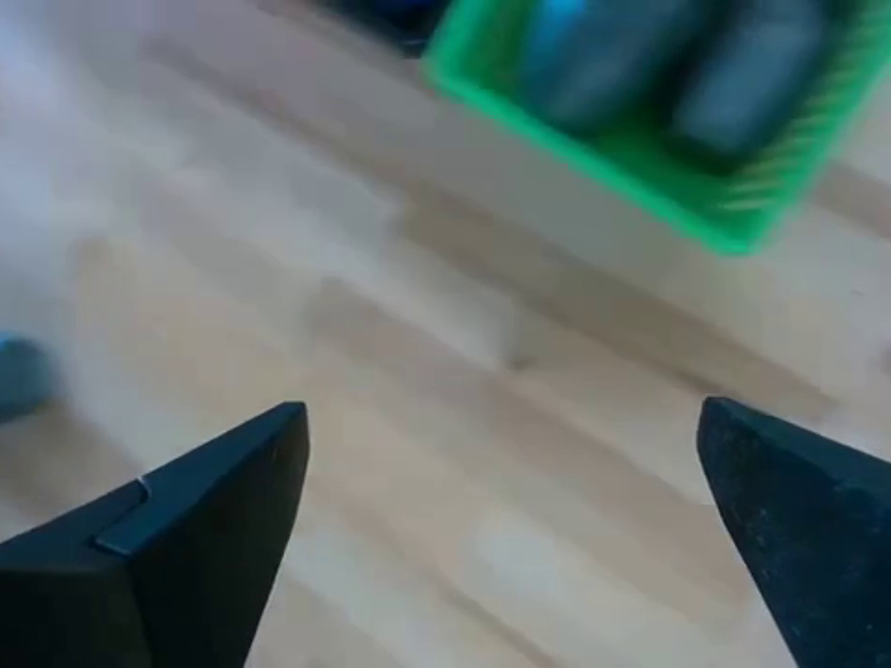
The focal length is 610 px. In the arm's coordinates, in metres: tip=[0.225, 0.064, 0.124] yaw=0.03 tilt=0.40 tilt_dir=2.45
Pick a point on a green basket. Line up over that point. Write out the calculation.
Green basket: pixel (708, 186)
Where the gripper would land: (594, 346)
Offset right in the image: about 0.039 m
Offset up in the image: about 0.060 m
Image right, in the arm's axes = (cos(yaw), sin(yaw)) = (cos(0.03), sin(0.03)) = (1.000, 0.030)
Image up, in the arm's axes = (-sin(yaw), cos(yaw)) = (-0.030, 1.000)
Move = offset right * image right + offset up * image up = 0.039 * (1.000, 0.030) + 0.060 * (-0.030, 1.000) = (0.037, 0.061) m
Target = tip + move = (0.225, 0.064) + (0.037, 0.061) = (0.262, 0.125) m
Length of the move = sqrt(0.037^2 + 0.061^2) = 0.071 m
Lined up to begin with (within 0.02 m)? 0.071 >= 0.02, so no
